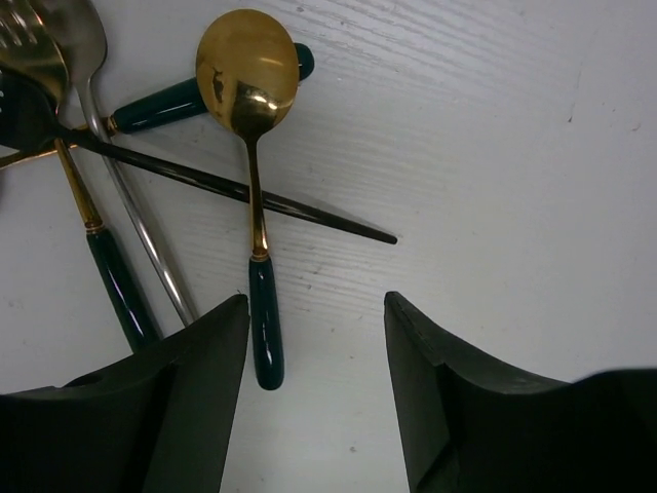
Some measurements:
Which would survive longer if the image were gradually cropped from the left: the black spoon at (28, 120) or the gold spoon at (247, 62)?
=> the gold spoon
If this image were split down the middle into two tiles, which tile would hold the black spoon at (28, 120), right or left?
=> left
